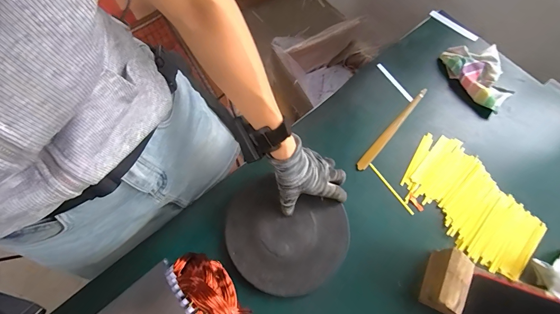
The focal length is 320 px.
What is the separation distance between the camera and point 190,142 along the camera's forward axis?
515 millimetres

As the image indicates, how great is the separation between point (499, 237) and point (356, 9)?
136.3 centimetres

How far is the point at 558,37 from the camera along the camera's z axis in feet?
3.755

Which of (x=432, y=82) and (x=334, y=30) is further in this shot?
(x=334, y=30)

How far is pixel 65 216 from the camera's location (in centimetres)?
35.7

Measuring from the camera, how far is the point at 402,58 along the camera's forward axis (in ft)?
2.128

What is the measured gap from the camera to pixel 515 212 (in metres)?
0.529

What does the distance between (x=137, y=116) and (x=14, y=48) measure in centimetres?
17.3

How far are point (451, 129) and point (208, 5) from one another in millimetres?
483

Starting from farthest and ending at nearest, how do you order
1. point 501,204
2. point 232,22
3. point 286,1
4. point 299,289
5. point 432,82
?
point 286,1 → point 432,82 → point 501,204 → point 299,289 → point 232,22

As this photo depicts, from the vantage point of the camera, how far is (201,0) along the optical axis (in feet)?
1.029

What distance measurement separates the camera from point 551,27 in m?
1.145

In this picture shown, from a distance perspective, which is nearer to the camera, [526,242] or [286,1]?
[526,242]

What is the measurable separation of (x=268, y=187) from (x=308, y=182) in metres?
0.094

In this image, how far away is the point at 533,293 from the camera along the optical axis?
1.426 feet

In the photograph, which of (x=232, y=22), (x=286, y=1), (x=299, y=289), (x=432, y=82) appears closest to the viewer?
(x=232, y=22)

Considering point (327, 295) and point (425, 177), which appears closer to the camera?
point (327, 295)

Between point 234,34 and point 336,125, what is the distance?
28.9 cm

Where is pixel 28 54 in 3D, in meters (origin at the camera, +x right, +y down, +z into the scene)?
(-0.142, -0.058, 0.177)

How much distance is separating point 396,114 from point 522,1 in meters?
1.002

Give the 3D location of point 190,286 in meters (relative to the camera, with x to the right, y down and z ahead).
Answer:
(-0.104, 0.150, 0.364)

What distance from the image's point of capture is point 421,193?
544mm

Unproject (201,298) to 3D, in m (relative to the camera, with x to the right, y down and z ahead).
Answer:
(-0.088, 0.160, 0.356)
